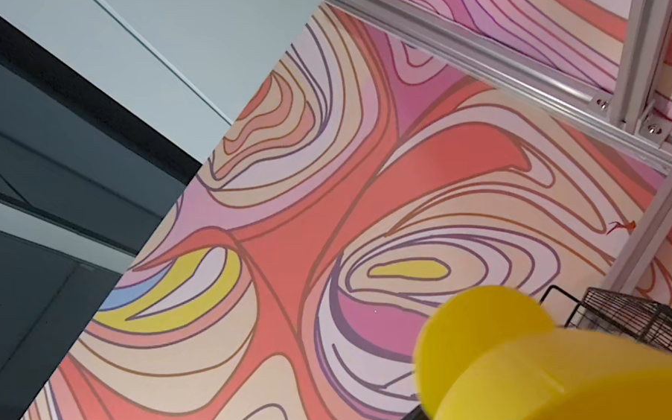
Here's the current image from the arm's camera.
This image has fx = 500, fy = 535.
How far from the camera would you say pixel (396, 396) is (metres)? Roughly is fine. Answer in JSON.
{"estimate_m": 0.55}
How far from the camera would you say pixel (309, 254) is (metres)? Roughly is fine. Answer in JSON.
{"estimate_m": 0.66}
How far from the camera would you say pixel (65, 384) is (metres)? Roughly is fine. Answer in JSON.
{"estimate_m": 0.74}
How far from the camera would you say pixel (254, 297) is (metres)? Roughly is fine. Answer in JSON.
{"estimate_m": 0.67}
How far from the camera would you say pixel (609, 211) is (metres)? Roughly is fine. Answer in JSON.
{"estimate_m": 0.52}
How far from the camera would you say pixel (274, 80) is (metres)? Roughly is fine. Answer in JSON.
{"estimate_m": 0.79}
